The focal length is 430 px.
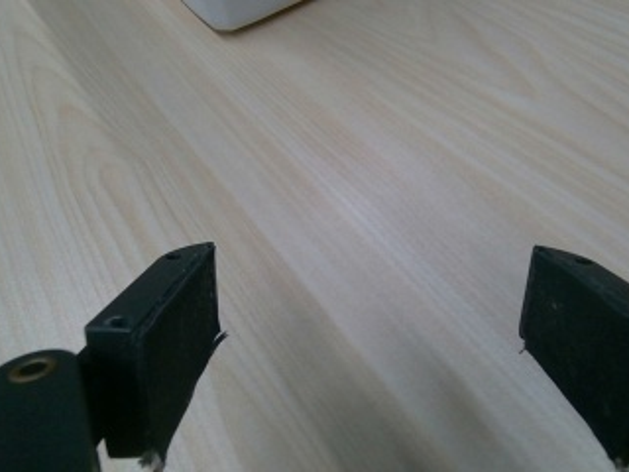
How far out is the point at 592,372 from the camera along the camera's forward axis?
0.073m

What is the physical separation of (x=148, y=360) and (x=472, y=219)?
4.98 inches

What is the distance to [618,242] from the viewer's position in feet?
0.479

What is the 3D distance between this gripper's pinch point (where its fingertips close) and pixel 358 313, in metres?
0.037

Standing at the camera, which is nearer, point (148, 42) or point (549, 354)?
point (549, 354)

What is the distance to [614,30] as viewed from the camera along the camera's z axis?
0.200 m

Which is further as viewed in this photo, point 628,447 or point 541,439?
point 541,439

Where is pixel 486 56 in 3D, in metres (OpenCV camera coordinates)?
(0.082, -0.086, 0.200)

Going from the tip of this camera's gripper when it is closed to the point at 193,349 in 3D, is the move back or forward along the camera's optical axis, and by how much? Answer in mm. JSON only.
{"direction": "back", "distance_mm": 28}

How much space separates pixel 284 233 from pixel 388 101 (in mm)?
81

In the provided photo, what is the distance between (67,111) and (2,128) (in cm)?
3.2

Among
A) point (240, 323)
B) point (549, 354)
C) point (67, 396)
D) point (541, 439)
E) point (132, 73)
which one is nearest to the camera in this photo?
point (67, 396)

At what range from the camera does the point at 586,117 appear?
0.176 m

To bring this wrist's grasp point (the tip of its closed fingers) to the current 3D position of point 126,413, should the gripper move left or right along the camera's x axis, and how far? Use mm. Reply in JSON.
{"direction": "left", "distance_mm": 41}

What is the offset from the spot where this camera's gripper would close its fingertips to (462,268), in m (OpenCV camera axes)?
(0.040, 0.005, 0.036)

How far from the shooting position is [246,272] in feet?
0.513

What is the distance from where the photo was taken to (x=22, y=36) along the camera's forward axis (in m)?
0.247

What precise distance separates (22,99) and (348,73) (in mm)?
166

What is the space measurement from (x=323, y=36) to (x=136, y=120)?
0.103 m

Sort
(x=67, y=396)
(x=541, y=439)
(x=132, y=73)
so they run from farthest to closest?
1. (x=132, y=73)
2. (x=541, y=439)
3. (x=67, y=396)

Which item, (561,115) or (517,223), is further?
(561,115)

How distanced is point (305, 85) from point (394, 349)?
130mm

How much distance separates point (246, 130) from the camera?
192mm

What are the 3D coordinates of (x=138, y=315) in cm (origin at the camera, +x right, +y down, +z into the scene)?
(-2.7, 1.2, 6.8)

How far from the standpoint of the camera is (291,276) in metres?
0.154

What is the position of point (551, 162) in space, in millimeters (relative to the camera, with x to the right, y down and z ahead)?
(94, -29, 166)

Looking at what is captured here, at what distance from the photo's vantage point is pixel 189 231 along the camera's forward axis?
16.8cm
